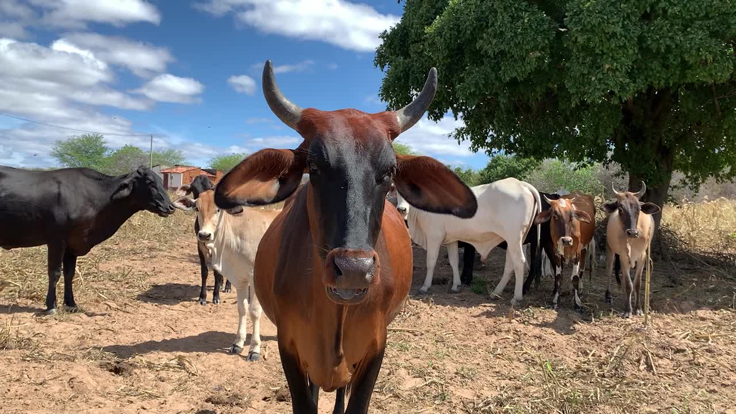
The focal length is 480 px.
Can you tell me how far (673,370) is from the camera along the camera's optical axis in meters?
5.14

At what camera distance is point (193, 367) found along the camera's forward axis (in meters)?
5.07

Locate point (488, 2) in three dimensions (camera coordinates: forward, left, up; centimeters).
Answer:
(902, -227, 385)

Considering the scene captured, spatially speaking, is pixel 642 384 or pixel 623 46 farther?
pixel 623 46

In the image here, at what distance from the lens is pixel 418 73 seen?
34.9ft

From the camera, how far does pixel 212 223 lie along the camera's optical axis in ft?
19.4

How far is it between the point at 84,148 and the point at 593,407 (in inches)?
3001

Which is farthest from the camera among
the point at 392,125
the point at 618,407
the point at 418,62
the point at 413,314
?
the point at 418,62

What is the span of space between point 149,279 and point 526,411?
7453 millimetres

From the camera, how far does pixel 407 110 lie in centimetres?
271

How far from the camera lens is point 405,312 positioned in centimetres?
752

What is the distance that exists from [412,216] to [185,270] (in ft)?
16.3

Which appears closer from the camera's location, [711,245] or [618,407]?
[618,407]

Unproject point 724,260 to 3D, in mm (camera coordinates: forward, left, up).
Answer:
(11086, -8239, -1244)

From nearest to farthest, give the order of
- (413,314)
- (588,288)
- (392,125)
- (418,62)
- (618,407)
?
(392,125) < (618,407) < (413,314) < (588,288) < (418,62)

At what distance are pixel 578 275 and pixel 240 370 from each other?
5.35m

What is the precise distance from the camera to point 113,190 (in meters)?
7.40

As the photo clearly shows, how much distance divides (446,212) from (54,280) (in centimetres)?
630

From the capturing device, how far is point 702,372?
5082mm

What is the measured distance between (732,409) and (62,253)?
813 cm

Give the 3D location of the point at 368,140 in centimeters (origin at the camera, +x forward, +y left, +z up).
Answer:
(225, 0, 31)

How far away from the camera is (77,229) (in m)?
6.96
